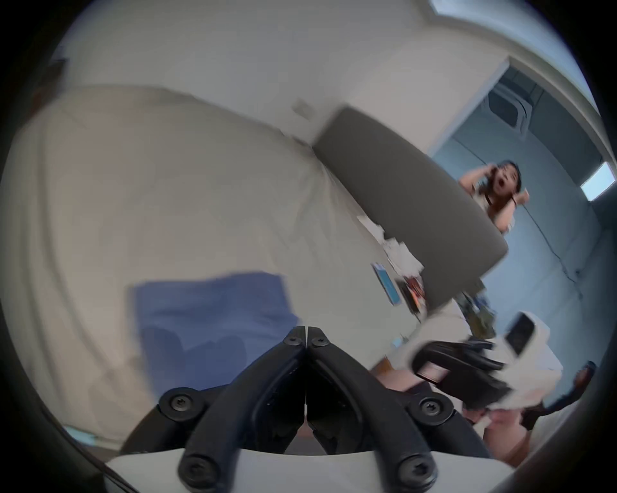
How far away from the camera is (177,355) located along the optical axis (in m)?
0.155

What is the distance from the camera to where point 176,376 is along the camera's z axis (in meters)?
0.137

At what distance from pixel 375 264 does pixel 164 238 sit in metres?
0.648

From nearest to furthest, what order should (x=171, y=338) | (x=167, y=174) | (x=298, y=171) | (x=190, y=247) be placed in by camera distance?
(x=171, y=338) → (x=190, y=247) → (x=167, y=174) → (x=298, y=171)

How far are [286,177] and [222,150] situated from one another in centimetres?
26.7

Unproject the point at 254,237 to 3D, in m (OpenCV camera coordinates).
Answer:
(-0.114, -0.021, 0.374)

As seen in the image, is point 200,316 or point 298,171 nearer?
point 200,316

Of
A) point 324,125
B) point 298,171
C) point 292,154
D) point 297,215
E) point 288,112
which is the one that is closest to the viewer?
point 297,215

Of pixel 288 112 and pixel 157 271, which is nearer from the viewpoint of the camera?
pixel 157 271

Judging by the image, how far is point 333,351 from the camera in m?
0.075

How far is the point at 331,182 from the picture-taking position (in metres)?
1.027

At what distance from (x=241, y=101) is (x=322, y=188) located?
2.890 feet

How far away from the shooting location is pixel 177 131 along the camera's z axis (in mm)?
432

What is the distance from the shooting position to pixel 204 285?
243 millimetres

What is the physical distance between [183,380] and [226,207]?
1.126 ft

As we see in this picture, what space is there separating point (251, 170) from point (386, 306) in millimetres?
617

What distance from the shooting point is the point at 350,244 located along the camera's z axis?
25.45 inches

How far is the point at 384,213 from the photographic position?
940 millimetres

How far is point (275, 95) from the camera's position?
982 mm

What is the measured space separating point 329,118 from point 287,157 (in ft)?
2.577

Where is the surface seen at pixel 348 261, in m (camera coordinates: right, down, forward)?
(0.124, 0.043, 0.561)

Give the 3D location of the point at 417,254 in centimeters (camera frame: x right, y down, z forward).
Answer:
(53.0, 3.2, 79.1)

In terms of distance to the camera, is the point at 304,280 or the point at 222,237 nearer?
the point at 222,237
